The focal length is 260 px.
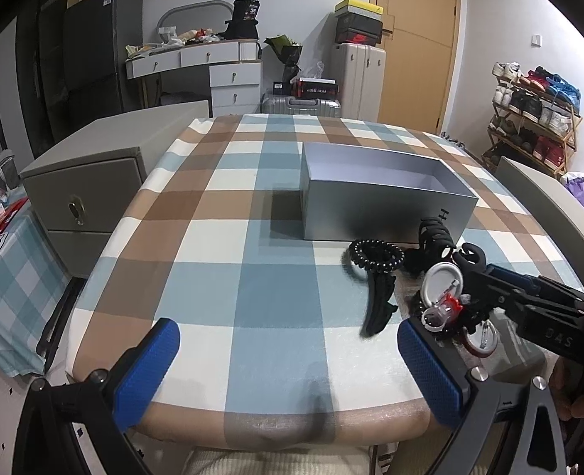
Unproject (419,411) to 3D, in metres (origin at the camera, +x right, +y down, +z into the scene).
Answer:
(0.081, 0.108, 0.119)

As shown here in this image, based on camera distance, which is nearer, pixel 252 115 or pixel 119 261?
pixel 119 261

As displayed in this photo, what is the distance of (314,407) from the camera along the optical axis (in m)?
0.126

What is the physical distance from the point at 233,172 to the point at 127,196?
207 mm

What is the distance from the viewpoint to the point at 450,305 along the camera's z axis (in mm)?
159

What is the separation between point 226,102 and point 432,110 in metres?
1.882

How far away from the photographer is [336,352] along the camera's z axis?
0.515ft

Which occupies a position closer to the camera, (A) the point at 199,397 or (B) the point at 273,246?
(A) the point at 199,397

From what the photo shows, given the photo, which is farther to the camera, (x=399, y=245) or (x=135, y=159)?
(x=135, y=159)

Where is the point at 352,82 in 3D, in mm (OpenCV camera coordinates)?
(394, -1016, 1429)

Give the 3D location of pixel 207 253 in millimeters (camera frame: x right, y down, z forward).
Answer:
(-76, 14, 222)

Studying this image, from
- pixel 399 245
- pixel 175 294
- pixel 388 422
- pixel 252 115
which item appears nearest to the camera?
pixel 388 422

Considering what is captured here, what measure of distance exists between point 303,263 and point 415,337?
0.136 meters

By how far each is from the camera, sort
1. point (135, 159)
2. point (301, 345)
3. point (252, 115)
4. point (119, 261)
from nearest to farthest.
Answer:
point (301, 345), point (119, 261), point (135, 159), point (252, 115)

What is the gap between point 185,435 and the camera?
0.107 metres

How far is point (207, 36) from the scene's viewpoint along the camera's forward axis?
1259 millimetres

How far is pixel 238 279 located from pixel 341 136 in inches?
16.35

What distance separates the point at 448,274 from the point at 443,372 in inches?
5.45

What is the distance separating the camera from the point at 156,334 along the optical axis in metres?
0.086

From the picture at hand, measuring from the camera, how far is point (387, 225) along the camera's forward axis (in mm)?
232

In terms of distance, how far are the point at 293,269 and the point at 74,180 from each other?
18.20 inches

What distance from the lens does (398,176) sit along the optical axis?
299 millimetres

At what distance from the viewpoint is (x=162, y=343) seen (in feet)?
0.287
